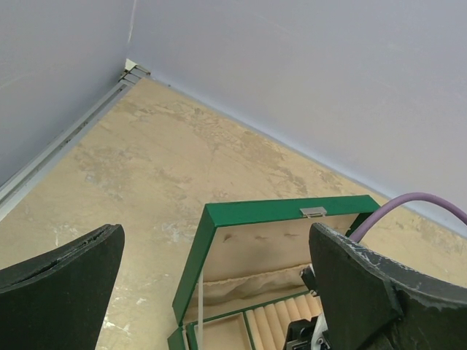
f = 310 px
My fingers vs the green box seen at (249, 249): how far apart, left to right? Right 28 mm
how much further does the gripper need to advance to be level with the green box seen at (249, 249) 97 mm
